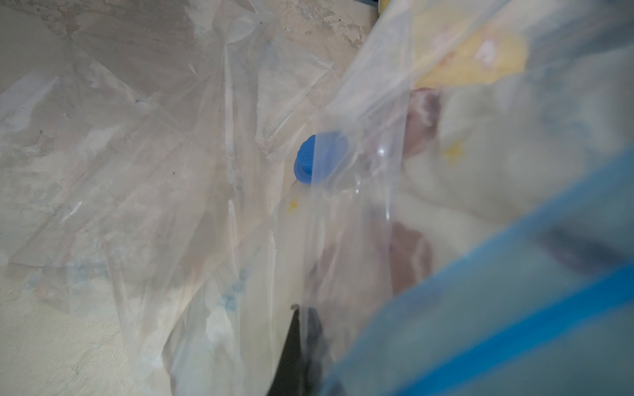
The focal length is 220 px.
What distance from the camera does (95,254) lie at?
0.218 metres

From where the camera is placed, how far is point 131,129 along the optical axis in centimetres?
23.5

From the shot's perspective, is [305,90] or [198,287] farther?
[305,90]

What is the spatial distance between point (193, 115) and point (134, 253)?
6.02 inches

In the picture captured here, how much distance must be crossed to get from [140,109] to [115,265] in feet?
0.508

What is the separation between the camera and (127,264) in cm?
22.7

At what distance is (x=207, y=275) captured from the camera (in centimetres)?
25.1

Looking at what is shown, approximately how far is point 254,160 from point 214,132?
5.5cm

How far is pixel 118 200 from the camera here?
0.746ft

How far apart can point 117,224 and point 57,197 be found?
53 mm

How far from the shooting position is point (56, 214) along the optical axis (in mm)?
209

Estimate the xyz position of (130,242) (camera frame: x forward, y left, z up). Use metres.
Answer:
(0.229, 0.187, -0.047)

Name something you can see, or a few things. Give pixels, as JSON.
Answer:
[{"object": "round blue valve cap", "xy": [307, 161]}, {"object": "blue zip strip", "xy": [514, 329]}]

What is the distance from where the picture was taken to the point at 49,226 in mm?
207

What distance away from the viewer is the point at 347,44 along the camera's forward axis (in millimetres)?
346

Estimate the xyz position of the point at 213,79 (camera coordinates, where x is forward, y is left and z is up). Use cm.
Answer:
(26.7, 11.9, 13.0)

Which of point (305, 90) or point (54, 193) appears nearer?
point (54, 193)
